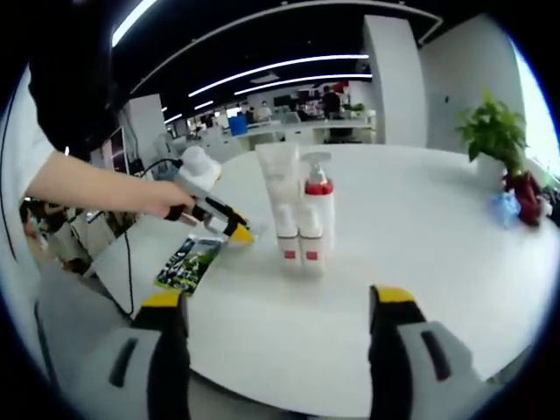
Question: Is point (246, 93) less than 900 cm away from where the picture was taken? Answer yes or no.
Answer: yes

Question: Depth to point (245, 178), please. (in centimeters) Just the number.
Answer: 72.5

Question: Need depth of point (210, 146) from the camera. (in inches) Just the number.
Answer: 112.0

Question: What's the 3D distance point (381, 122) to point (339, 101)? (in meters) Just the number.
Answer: 1.634

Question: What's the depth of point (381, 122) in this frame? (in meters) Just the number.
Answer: 2.198

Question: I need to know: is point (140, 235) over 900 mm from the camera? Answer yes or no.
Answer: no

